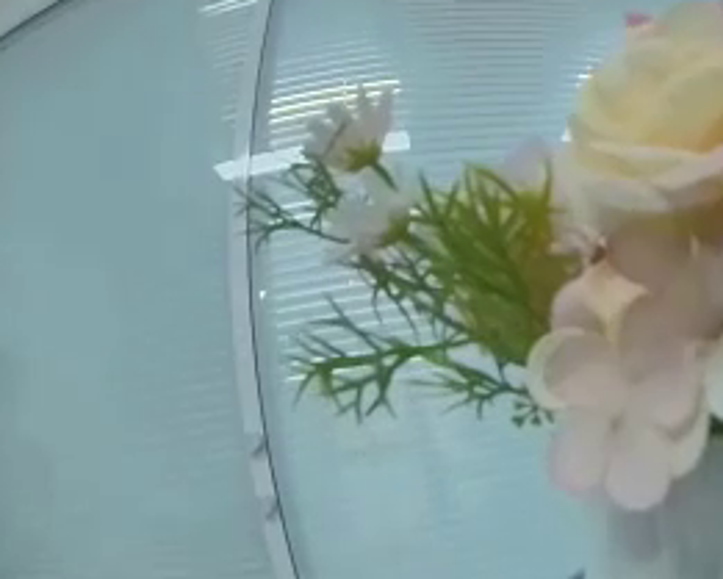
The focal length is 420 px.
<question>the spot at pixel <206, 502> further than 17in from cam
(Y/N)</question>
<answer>Y</answer>
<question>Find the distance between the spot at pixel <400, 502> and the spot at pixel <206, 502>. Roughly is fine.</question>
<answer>32cm</answer>
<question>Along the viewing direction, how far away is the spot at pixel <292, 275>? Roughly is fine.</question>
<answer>73cm</answer>
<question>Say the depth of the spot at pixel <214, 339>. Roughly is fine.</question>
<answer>72cm</answer>
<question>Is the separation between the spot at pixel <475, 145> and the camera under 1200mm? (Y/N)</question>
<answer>Y</answer>
